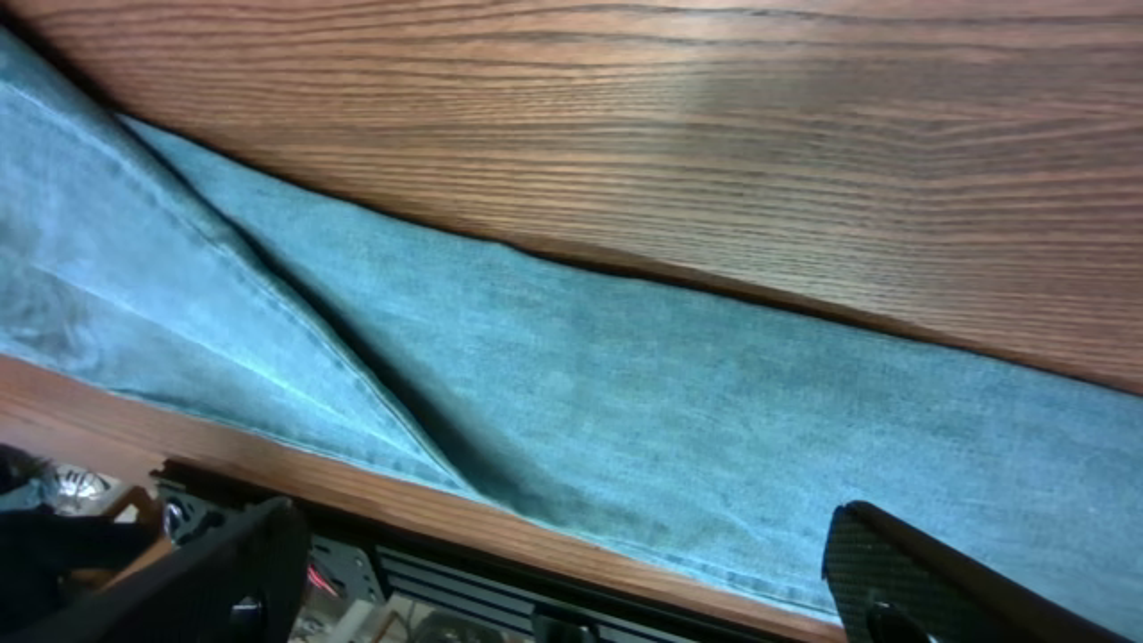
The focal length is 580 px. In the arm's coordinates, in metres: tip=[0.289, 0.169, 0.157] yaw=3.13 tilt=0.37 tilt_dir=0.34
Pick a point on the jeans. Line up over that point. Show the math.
Jeans: at (665, 417)
Going straight down, the gripper lands at: (713, 199)
Offset right in the picture ~ -0.009 m
Offset up in the picture ~ -0.115 m
Picture right, in the arm's axes = (cos(yaw), sin(yaw)) = (cos(3.13), sin(3.13)) = (-1.000, 0.012)
Picture up, in the arm's axes = (-sin(yaw), cos(yaw)) = (-0.012, -1.000)
Move = offset right * picture right + offset up * picture up = -0.009 * (-1.000, 0.012) + (-0.115) * (-0.012, -1.000) = (0.010, 0.115) m
New position = tip + move = (0.289, 0.169) + (0.010, 0.115) = (0.299, 0.284) m
Length of the move = sqrt(0.010**2 + 0.115**2) = 0.115 m
Already lined up (within 0.02 m)? 0.115 >= 0.02, so no
